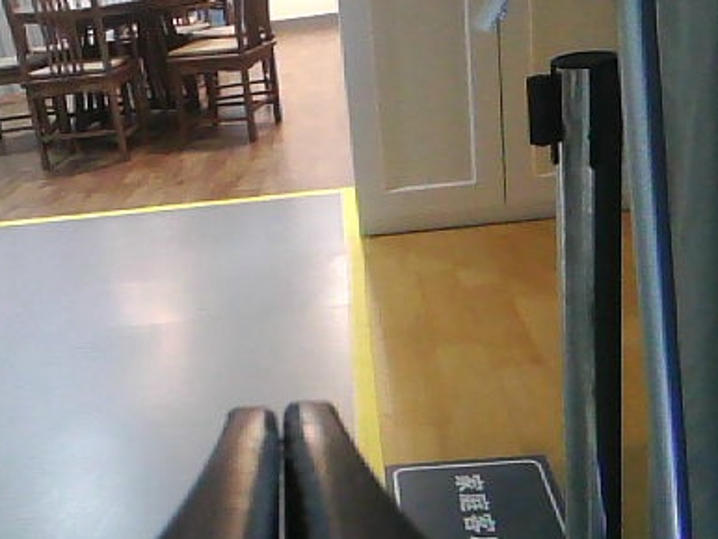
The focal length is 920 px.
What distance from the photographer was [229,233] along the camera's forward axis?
9.870 feet

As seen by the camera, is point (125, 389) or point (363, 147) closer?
point (125, 389)

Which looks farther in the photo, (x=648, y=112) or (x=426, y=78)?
(x=426, y=78)

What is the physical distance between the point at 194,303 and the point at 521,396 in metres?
0.958

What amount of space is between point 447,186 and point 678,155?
190.9cm

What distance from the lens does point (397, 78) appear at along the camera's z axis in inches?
112.07

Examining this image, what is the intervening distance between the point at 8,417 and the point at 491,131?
65.86 inches

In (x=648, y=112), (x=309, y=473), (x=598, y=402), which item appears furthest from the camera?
(x=598, y=402)

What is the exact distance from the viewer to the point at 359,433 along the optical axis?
1.818 metres

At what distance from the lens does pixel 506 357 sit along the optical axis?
2110mm

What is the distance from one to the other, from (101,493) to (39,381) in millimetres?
552

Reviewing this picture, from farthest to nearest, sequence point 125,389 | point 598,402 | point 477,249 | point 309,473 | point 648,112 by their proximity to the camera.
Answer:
point 477,249 > point 125,389 > point 598,402 > point 648,112 > point 309,473

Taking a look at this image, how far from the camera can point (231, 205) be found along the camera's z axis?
327.0cm

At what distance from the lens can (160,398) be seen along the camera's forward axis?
1.998 m

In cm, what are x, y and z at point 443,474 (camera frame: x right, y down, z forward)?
(14.9, 36.7, 167.4)

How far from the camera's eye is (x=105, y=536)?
1560 mm

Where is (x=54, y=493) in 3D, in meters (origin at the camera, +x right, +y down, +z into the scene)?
(-0.567, 0.419, 1.688)

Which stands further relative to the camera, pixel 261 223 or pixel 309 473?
pixel 261 223

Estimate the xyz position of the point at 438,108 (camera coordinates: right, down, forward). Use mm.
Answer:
(246, -506, 2890)

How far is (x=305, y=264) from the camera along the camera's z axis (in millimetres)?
2676

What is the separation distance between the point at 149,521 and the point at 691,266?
99.8cm

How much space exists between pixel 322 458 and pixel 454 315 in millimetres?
2261

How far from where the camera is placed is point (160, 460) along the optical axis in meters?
1.770
